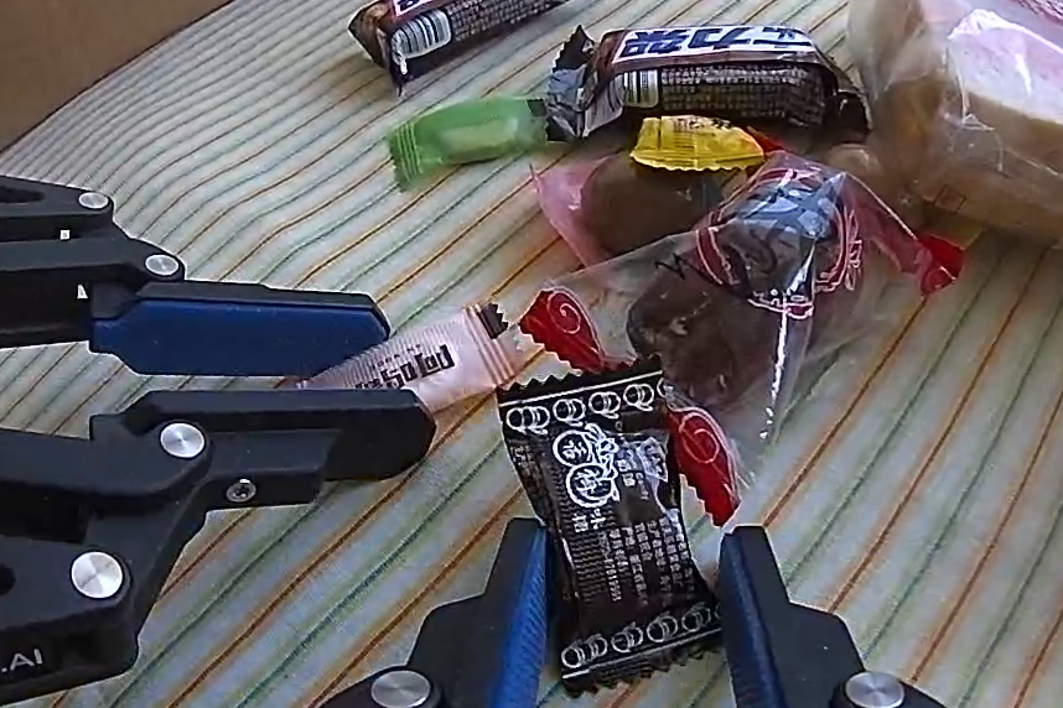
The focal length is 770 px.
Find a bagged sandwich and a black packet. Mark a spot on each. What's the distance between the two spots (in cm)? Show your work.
Bagged sandwich: at (1023, 110), depth ≈ 13.2 cm
Black packet: at (590, 440), depth ≈ 12.2 cm
Offset across the image ≈ 10.6 cm
Depth offset = 13.2 - 12.2 = 1.0 cm
Total distance = sqrt(offset across the image^2 + depth offset^2) = sqrt(10.6^2 + 1.0^2) = 10.6 cm
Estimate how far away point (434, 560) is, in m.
0.128
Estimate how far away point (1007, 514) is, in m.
0.130
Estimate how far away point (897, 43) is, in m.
0.169
